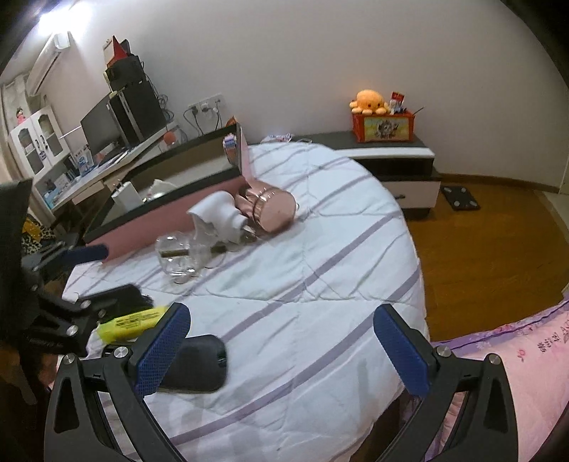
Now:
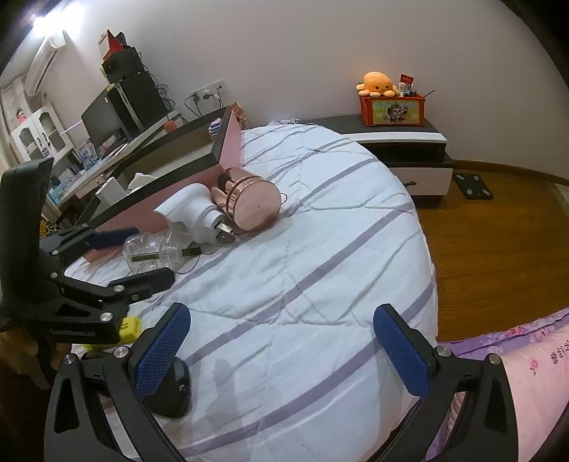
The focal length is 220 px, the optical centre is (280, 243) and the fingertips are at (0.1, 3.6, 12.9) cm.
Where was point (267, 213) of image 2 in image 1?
[284, 218]
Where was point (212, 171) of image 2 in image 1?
[235, 182]
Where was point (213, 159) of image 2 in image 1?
[237, 171]
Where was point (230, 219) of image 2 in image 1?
[255, 222]
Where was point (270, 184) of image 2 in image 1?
[288, 194]
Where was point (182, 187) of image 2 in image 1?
[209, 194]
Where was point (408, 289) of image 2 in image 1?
[398, 273]
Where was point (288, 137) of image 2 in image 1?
[294, 154]
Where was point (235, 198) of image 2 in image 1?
[261, 205]
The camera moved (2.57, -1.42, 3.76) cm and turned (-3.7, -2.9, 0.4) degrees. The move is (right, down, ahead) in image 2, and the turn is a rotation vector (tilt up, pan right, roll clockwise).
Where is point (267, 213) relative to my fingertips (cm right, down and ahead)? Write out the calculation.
Same point in image 1: (284, 218)
Lens distortion: small
With the camera's turn undone = (284, 218) rotated by (3.7, 2.9, -0.4) degrees = (295, 203)
Parallax in x = 295 - 267 = 28 px
Pixels from centre = 295 - 280 = 15 px
Depth = (focal length * move right - pixels from centre * move ahead) / parallax = (220 * 2.57 - 15 * 3.76) / 28 = (565.4 - 56.4) / 28 = 509 / 28 = 18.2 cm
Right of the camera = (x - centre x) * depth / focal length = (267 - 280) * 18.2 / 220 = -1.1 cm
Down from the camera = (y - centre y) * depth / focal length = (213 - 243) * 18.2 / 220 = -2.5 cm
Offset = (right, down, depth) - fingertips = (-1.1, -2.5, 18.2) - (0.1, 3.6, 12.9) = (-1.2, -6.1, 5.3) cm
Would the fingertips close on that exact spot? no
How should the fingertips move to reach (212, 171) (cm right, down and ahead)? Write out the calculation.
Same point in image 1: (235, 182)
Lens distortion: too large to triangulate
Depth by eye ≈ 18.9 cm
Right of the camera ≈ -6.3 cm
Down from the camera ≈ -6.6 cm
Offset = (right, down, depth) - fingertips = (-6.3, -6.6, 18.9) - (0.1, 3.6, 12.9) = (-6.4, -10.2, 6.0) cm
Would the fingertips close on that exact spot? no
